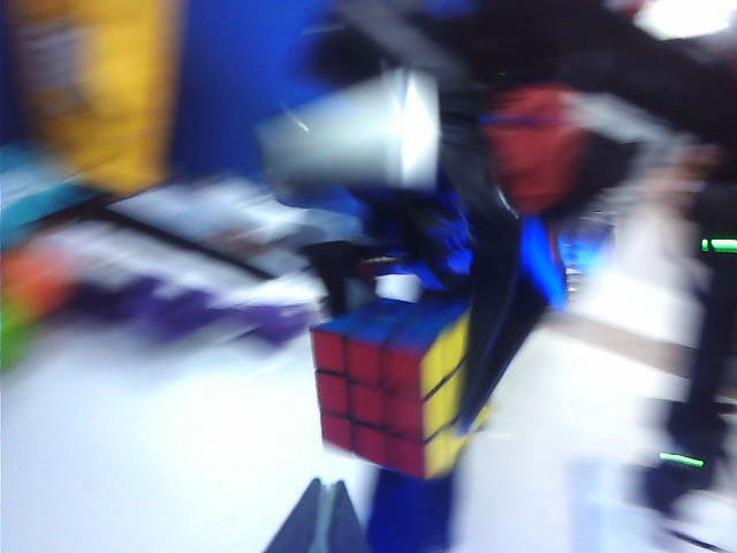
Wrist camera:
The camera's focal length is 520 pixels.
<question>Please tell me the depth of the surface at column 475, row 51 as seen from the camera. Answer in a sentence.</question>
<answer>Measured from the camera, the surface at column 475, row 51 is 0.264m away.</answer>
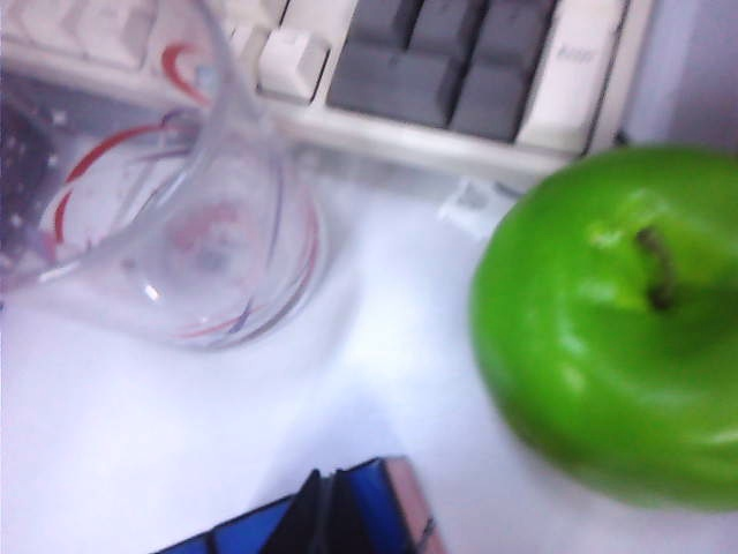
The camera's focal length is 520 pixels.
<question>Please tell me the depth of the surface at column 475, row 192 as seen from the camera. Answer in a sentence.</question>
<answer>Measured from the camera, the surface at column 475, row 192 is 0.181m away.</answer>
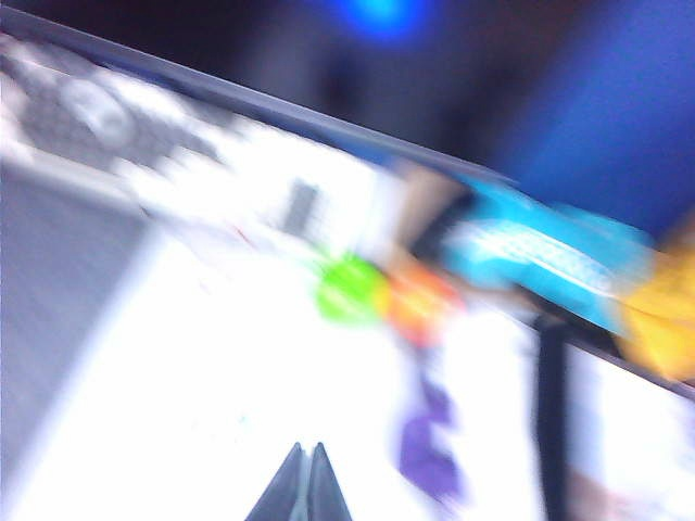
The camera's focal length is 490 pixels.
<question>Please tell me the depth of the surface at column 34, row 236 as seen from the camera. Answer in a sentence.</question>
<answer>Measured from the camera, the surface at column 34, row 236 is 0.510m away.</answer>
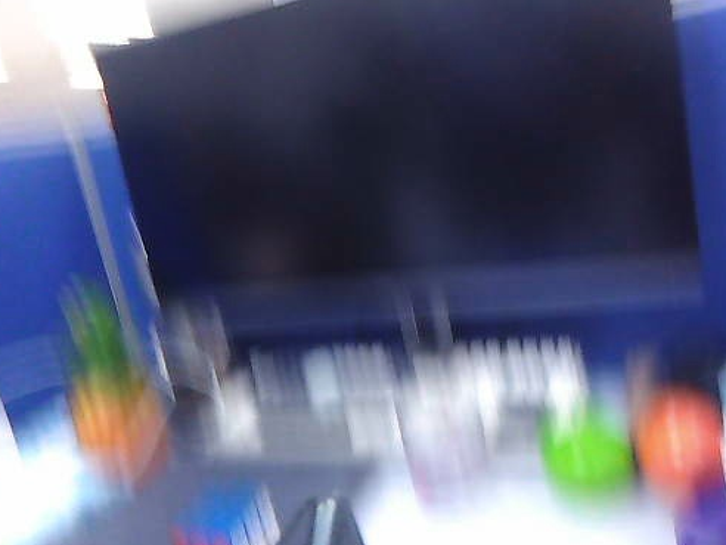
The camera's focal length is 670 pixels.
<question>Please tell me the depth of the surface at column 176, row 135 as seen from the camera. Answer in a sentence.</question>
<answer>Measured from the camera, the surface at column 176, row 135 is 0.758m away.</answer>
